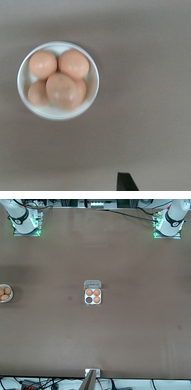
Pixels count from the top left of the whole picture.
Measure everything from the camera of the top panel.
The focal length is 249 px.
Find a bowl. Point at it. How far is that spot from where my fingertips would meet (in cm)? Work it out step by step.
Where the fingertips would meet: at (46, 177), depth ≈ 16.4 cm
Bowl: at (90, 100), depth ≈ 37.6 cm
Forward = object depth − fingertip depth = 37.6 − 16.4 = 21.2 cm
Right of the fingertips ≈ 5.3 cm
Down from the fingertips ≈ -4.0 cm
Straight-line distance = √(forward² + right² + down²) = √(21.2² + 5.3² + (-4.0)²) = 22.2 cm
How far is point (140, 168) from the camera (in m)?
0.476
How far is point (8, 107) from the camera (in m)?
0.425
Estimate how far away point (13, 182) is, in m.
0.484
